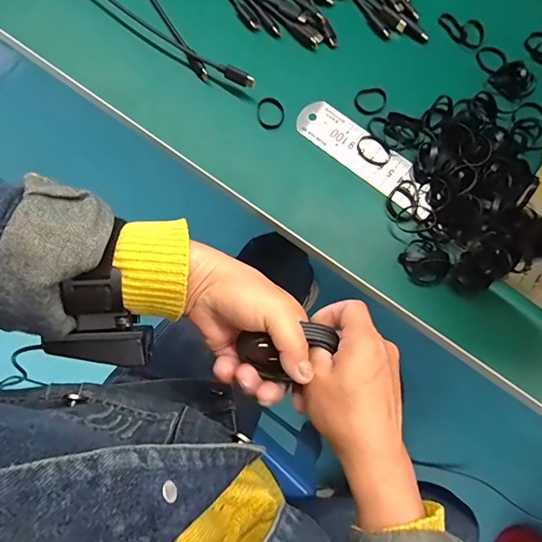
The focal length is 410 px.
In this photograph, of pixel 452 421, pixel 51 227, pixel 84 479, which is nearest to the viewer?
pixel 84 479

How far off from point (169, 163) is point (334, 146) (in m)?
1.21

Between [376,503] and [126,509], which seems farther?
[376,503]

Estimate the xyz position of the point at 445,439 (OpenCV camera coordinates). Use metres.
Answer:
(0.423, 0.407, 0.990)

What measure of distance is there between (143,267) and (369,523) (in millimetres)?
206

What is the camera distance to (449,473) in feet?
3.21

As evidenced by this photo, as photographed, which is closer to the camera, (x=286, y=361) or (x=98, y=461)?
(x=98, y=461)

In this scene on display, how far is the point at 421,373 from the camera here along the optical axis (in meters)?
1.04

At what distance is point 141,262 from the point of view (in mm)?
261

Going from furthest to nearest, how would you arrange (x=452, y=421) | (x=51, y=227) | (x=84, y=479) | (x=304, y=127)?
(x=452, y=421) → (x=304, y=127) → (x=51, y=227) → (x=84, y=479)

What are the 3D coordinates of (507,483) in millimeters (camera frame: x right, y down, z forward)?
(523, 469, 905)

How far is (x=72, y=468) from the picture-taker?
0.453 ft

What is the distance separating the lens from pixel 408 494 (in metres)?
0.25

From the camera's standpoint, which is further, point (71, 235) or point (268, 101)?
point (268, 101)

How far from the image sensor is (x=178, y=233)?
27.8cm

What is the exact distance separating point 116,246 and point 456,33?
1.161 ft

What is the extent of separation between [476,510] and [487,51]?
38.38 inches

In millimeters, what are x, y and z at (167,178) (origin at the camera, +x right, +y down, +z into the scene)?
(-370, -331, 1457)

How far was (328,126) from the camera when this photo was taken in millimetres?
347

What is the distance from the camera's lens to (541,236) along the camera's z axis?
1.003ft

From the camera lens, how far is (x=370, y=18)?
375mm

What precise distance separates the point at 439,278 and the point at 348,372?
113 millimetres

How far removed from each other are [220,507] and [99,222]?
189 millimetres
